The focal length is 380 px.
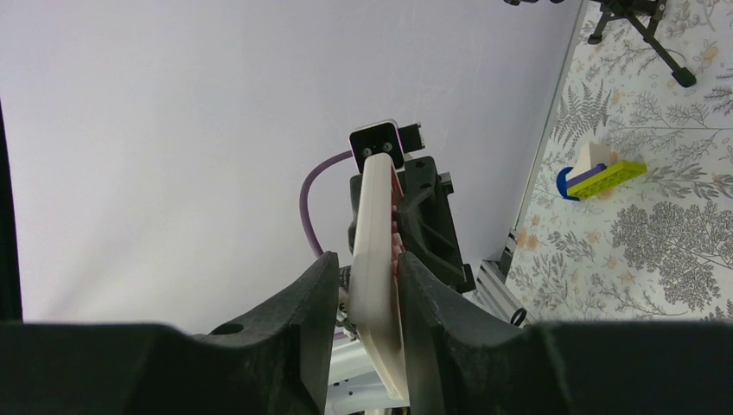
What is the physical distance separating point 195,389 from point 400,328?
0.104 m

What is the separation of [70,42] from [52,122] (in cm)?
13.8

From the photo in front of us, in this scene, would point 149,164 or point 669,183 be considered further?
point 149,164

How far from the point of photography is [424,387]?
7.0 centimetres

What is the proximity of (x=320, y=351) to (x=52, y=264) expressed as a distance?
0.867 metres

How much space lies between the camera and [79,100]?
2.036 feet

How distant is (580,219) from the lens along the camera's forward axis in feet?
1.730

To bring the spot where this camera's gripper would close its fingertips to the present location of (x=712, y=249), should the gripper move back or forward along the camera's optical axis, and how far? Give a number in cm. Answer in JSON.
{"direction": "forward", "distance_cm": 19.9}

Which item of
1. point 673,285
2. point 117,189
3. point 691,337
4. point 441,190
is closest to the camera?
point 691,337

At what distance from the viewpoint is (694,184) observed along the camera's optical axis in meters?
0.371

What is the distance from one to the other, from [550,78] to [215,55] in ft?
1.961

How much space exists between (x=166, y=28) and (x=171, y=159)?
217mm

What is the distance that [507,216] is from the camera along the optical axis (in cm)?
77.4

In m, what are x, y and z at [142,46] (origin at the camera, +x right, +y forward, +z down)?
(-0.372, 0.603, -0.270)

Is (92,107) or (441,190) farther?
(92,107)

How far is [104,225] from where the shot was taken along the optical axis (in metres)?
0.700

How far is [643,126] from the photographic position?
439mm

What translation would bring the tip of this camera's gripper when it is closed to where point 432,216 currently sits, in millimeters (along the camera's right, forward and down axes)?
(44, 110, -15)

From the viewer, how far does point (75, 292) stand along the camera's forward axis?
2.424 feet

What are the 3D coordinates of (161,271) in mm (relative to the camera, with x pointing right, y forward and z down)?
(-417, 742, 118)

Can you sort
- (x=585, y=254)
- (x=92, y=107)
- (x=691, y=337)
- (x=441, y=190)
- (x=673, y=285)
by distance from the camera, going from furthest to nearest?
1. (x=92, y=107)
2. (x=585, y=254)
3. (x=673, y=285)
4. (x=441, y=190)
5. (x=691, y=337)

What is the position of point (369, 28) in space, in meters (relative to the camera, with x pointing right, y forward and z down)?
(-0.001, 0.634, -0.311)

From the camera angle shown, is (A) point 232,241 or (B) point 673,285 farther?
(A) point 232,241

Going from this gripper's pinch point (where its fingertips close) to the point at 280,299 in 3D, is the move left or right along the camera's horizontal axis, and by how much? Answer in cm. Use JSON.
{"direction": "left", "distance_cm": 2.2}

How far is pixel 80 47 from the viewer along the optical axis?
0.594 meters

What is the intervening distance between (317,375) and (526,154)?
74.1 centimetres

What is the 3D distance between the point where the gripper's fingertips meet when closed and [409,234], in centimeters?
6.7
